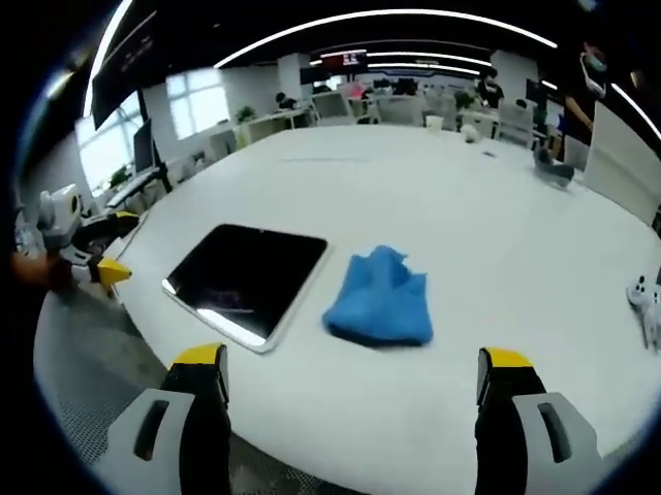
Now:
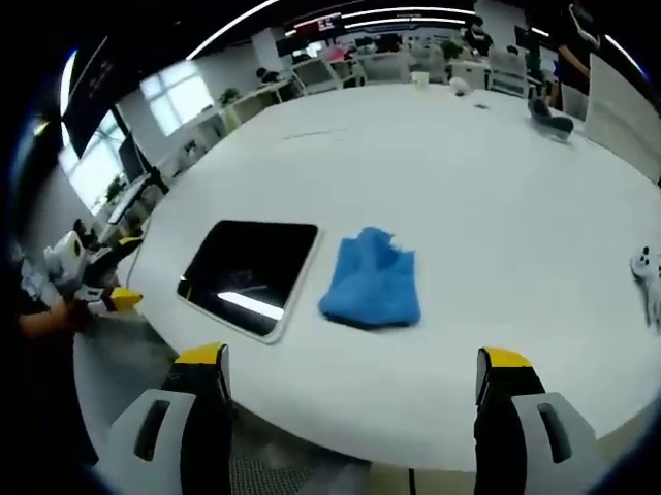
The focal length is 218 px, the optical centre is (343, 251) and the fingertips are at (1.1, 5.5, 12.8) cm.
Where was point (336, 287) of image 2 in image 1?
[343, 300]
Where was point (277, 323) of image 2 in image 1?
[273, 332]
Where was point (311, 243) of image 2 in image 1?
[319, 257]
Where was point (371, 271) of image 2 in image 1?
[383, 287]
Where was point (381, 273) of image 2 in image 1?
[393, 290]
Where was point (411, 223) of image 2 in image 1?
[421, 248]
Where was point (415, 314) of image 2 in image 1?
[428, 331]
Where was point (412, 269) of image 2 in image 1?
[424, 290]
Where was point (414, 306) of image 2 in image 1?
[426, 324]
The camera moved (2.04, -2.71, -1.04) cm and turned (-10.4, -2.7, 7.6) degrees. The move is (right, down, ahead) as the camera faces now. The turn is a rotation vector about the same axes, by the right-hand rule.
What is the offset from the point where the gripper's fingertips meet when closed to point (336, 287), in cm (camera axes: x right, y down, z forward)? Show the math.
In image 1: (343, 300)
Lens distortion: small
Corrected for the turn = (343, 300) rotated by (10.4, 2.7, -7.6) degrees = (357, 259)
Shift in y = 259 − 287 = -28 px
Pixels from centre = 259 − 251 = 8 px
Depth = (focal length × move down − pixels from centre × move ahead) ÷ shift = (218 × (-2.71) − 8 × (-1.04)) ÷ (-28) = (-590.78 − (-8.32)) ÷ (-28) = -582.46 ÷ (-28) = 20.8 cm
Right of the camera = (x − centre x) × depth ÷ focal length = (336 − 343) × 20.8 ÷ 218 = -0.7 cm
Down from the camera = (y − centre y) × depth ÷ focal length = (287 − 251) × 20.8 ÷ 218 = 3.4 cm
From the fingertips = (right, down, depth) − fingertips = (-0.7, 3.4, 20.8) − (1.1, 5.5, 12.8) = (-1.8, -2.1, 8.0) cm
Between the fingers? no
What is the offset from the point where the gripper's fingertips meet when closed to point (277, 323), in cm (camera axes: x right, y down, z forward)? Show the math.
In image 1: (273, 332)
Lens distortion: small
Corrected for the turn = (273, 332) rotated by (10.4, 2.7, -7.6) degrees = (295, 296)
Shift in y = 296 − 323 = -27 px
Pixels from centre = 296 − 251 = 45 px
Depth = (focal length × move down − pixels from centre × move ahead) ÷ shift = (218 × (-2.71) − 45 × (-1.04)) ÷ (-27) = (-590.78 − (-46.8)) ÷ (-27) = -543.98 ÷ (-27) = 20.1 cm
Right of the camera ≈ -6.6 cm
Down from the camera ≈ 7.2 cm
From the fingertips = (right, down, depth) − fingertips = (-6.6, 7.2, 20.1) − (1.1, 5.5, 12.8) = (-7.7, 1.7, 7.3) cm
Between the fingers? no
